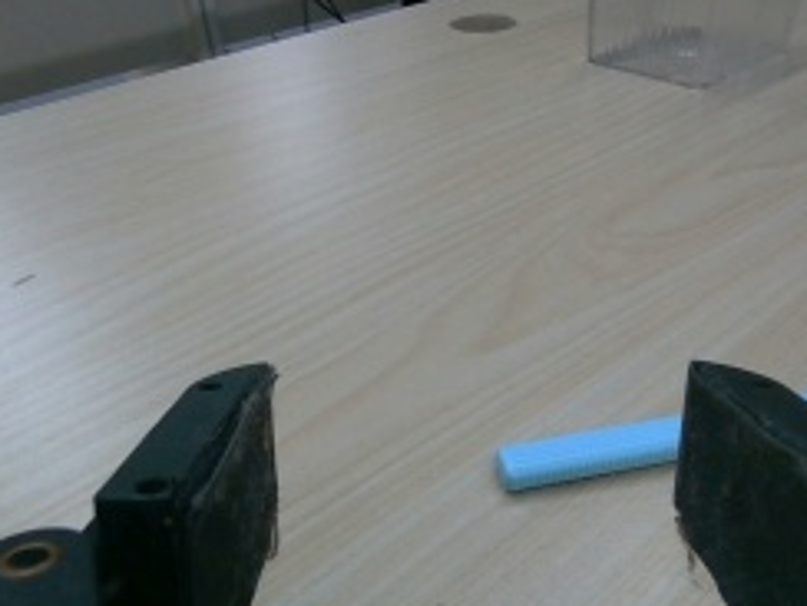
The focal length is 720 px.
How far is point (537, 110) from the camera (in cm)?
37.8
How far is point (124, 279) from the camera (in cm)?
26.4
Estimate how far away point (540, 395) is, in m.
0.207
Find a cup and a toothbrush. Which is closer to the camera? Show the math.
Cup: at (689, 21), depth ≈ 37.6 cm
Toothbrush: at (577, 455), depth ≈ 18.0 cm
Comparison: 18.0 < 37.6
Closer: toothbrush
